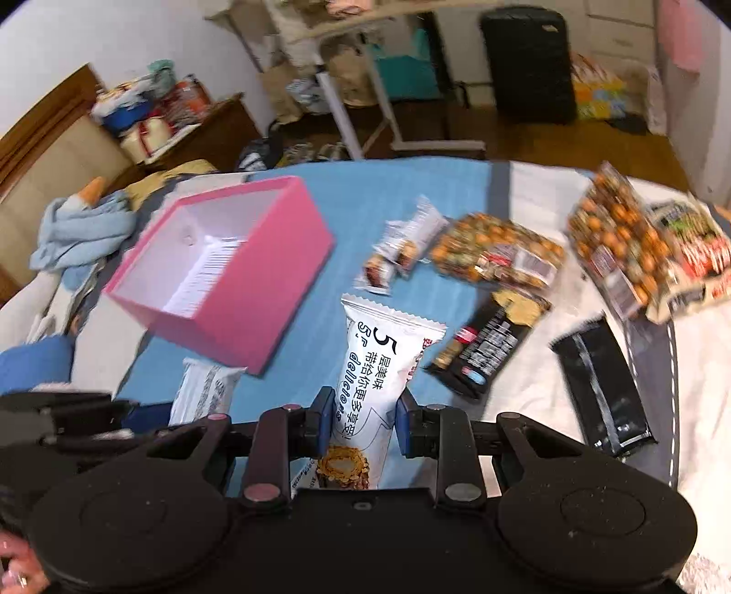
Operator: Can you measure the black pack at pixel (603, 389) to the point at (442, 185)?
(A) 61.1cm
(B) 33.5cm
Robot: B
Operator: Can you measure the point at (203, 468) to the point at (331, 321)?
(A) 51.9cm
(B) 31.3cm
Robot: B
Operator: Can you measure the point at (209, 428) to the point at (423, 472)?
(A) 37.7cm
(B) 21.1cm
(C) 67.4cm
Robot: B
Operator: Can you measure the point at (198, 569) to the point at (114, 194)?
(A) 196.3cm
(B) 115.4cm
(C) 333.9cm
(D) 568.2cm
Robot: B
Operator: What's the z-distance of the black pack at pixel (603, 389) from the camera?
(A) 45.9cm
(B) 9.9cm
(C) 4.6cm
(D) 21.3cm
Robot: D
